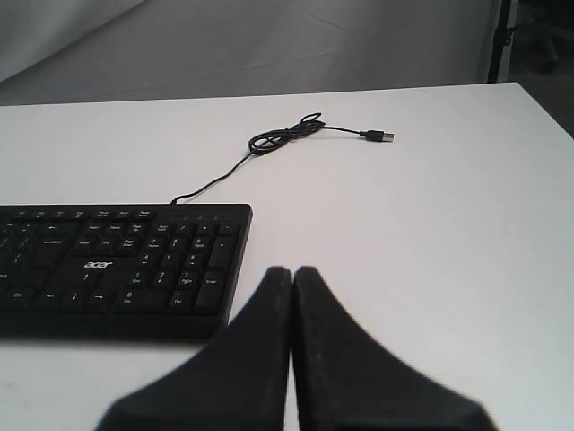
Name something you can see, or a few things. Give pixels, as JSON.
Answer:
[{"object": "cable coil", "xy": [279, 136]}]

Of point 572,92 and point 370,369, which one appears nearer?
point 370,369

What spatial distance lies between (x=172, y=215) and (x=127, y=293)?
3.67 inches

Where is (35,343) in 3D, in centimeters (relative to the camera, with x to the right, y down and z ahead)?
(-18.0, 10.4, 31.9)

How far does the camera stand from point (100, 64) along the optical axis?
116.4 centimetres

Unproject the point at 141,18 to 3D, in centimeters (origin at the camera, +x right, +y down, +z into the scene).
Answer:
(-35.7, -44.1, 109.7)

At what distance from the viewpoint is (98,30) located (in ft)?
3.659

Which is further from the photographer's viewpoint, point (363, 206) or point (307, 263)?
point (363, 206)

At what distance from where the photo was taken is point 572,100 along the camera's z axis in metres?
2.371

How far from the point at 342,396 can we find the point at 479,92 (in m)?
0.671

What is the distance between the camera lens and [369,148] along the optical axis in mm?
530

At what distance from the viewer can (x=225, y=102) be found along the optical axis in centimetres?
67.3

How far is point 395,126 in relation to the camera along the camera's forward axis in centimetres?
57.4

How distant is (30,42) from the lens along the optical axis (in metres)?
1.123

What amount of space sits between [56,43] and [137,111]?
25.43 inches

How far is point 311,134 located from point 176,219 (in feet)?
0.789

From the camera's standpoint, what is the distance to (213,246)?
36.3cm

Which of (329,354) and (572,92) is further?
(572,92)
